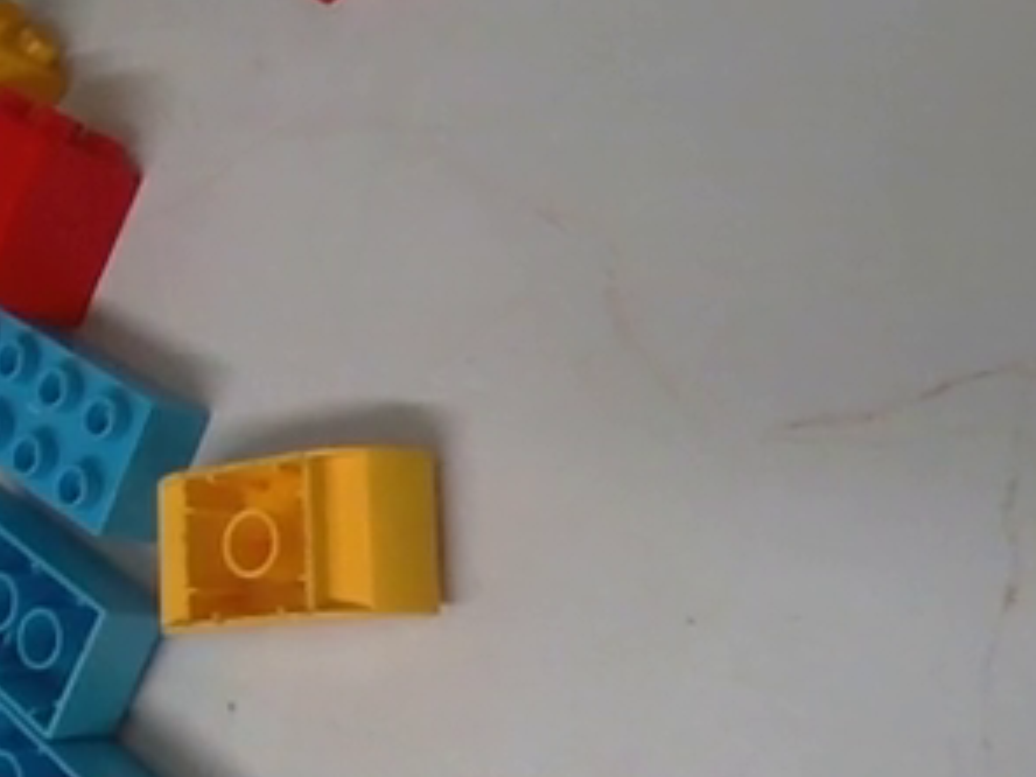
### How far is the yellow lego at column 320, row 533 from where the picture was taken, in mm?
It's 257 millimeters away.

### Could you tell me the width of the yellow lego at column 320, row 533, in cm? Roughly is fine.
About 3 centimeters, judging by the image.

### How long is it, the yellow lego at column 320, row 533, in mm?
Probably 55 millimeters.

